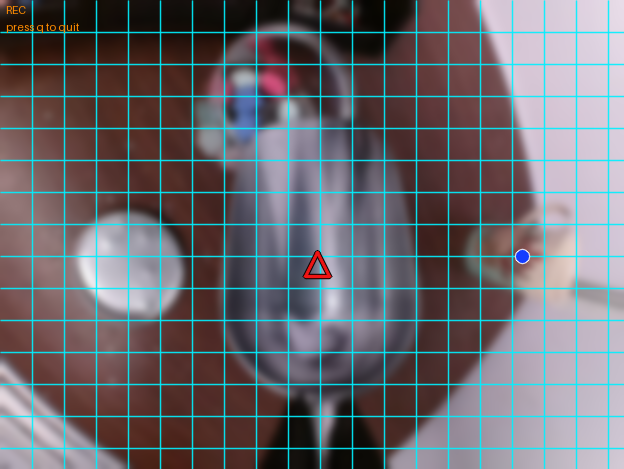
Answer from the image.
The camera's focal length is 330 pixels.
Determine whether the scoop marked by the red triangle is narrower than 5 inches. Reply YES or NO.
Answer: YES
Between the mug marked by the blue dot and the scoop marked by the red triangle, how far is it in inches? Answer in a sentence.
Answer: The distance is about 13.4 inches.
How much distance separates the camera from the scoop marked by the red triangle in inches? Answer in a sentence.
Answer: I'd estimate 3.9 inches.
